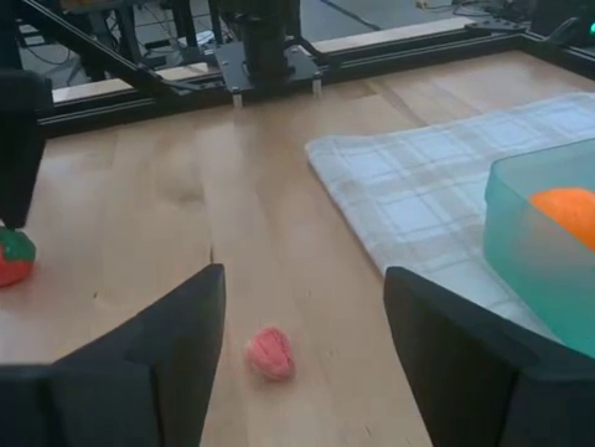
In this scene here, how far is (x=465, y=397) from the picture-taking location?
0.241 feet

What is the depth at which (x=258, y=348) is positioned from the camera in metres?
0.231

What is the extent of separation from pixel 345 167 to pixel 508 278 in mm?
168

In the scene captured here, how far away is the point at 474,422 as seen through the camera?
71mm

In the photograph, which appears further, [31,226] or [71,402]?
[31,226]

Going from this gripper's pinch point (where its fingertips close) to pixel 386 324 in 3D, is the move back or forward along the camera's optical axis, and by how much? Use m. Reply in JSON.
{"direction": "forward", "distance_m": 0.147}

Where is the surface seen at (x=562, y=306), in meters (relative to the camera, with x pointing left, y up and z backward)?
(-0.140, -0.044, -0.220)

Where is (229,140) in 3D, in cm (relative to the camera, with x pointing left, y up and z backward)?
(7.6, 9.3, -44.7)

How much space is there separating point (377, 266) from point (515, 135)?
0.229 m

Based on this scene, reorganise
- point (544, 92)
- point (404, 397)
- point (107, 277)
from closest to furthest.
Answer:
point (404, 397) → point (107, 277) → point (544, 92)

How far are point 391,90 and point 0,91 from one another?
429 millimetres

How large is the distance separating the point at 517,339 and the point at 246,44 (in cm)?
50.9

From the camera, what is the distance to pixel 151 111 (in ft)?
1.651

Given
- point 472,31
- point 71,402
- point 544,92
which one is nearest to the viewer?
point 71,402

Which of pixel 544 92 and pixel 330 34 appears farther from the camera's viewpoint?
pixel 330 34

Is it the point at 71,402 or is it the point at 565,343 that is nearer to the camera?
the point at 71,402

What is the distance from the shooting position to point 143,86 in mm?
489

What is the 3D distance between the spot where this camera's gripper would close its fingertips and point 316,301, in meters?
0.167

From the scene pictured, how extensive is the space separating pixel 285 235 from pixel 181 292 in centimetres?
24.0

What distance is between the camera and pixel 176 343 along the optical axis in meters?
0.064

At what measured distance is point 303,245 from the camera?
1.029 ft

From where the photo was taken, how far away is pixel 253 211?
34.9 cm

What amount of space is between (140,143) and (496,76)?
0.454 meters

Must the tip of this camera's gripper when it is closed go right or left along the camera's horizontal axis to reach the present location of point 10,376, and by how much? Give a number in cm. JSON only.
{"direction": "left", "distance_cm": 2.8}

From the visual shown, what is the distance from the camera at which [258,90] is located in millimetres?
506

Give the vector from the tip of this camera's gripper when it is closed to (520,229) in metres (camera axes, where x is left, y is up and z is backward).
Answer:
(-0.122, 0.014, -0.125)

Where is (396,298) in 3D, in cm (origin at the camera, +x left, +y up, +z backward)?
(-2.4, -1.8, -10.1)
